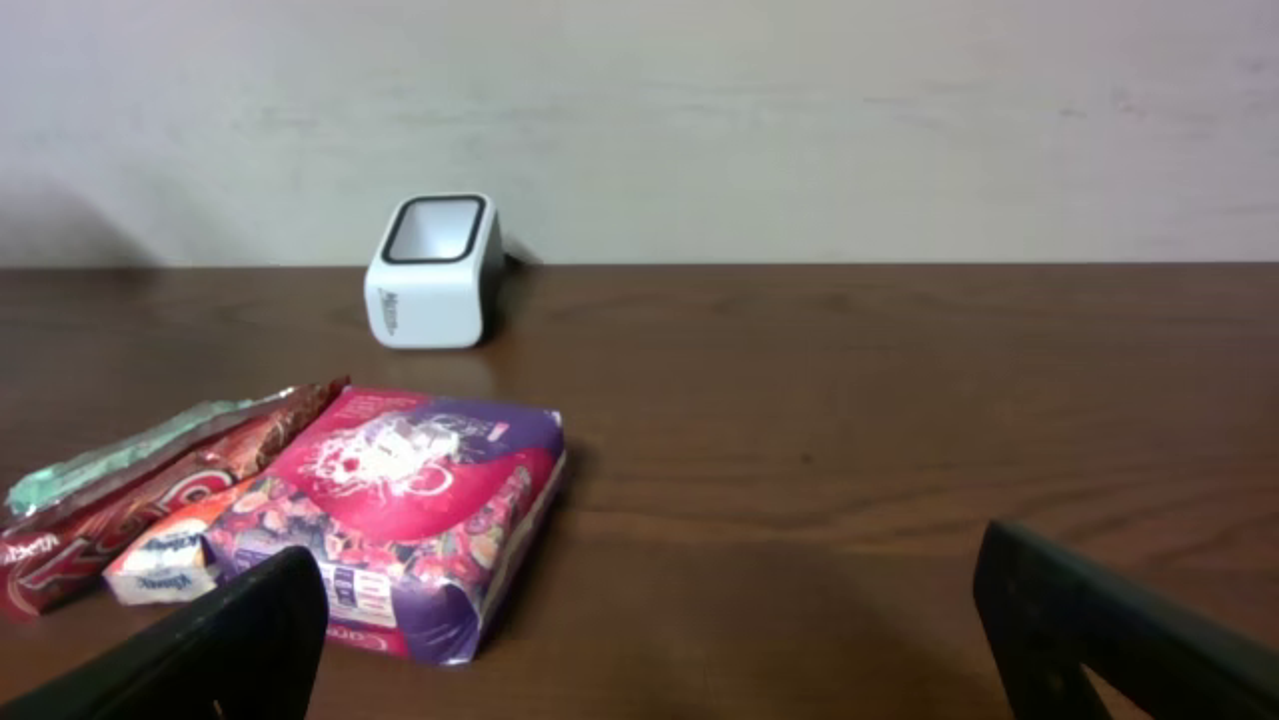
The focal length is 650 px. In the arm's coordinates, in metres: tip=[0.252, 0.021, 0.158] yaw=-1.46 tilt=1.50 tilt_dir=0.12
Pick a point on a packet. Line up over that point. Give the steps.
Packet: at (410, 487)
Where the gripper would land: below the image
Error right in the image ≈ -0.101 m
Error up in the image ≈ 0.147 m
Image right, in the arm's axes = (cos(yaw), sin(yaw)) = (cos(-1.46), sin(-1.46)) = (0.111, -0.994)
Image up, in the arm's axes = (-sin(yaw), cos(yaw)) = (0.994, 0.111)
Move = error right × image right + error up × image up = -0.101 × (0.111, -0.994) + 0.147 × (0.994, 0.111) = (0.135, 0.117) m
Target = tip + move = (0.252, 0.021) + (0.135, 0.117) = (0.387, 0.138) m
Distance to move = √(0.135² + 0.117²) = 0.179 m
Lined up before the move (within 0.02 m)? 0.179 ≥ 0.02, so no
